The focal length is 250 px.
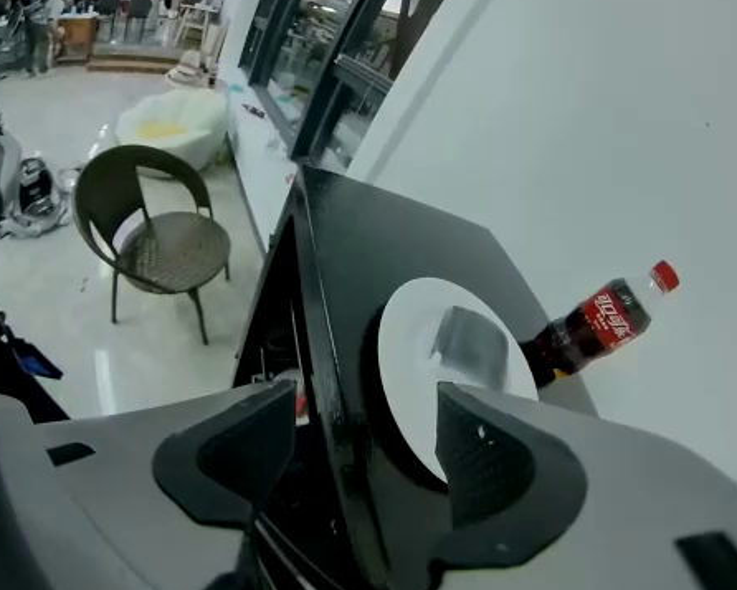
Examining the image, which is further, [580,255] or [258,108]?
[258,108]

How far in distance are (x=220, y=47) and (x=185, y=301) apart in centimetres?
379.2

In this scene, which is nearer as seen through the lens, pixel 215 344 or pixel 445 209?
pixel 445 209

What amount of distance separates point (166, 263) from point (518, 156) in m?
1.057

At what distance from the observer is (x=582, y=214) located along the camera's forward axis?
0.310m

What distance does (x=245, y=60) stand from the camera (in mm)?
2180

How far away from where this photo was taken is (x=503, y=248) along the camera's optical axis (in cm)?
39.1

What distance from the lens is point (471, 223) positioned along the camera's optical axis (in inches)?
14.96

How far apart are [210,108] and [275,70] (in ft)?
3.308

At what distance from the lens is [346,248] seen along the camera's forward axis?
0.188 m

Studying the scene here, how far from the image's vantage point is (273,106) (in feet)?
5.960

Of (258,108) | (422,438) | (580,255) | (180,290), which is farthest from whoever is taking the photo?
(258,108)

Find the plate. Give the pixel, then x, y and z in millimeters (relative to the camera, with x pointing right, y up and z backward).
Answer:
(433, 356), at (41, -39, -154)

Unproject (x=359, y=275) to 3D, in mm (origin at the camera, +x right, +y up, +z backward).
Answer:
(-6, 14, -179)

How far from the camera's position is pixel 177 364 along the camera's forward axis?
0.881 meters

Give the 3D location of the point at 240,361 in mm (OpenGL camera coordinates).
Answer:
(-307, -166, -560)

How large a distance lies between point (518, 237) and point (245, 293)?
4.016 ft

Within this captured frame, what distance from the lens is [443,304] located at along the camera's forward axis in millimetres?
189
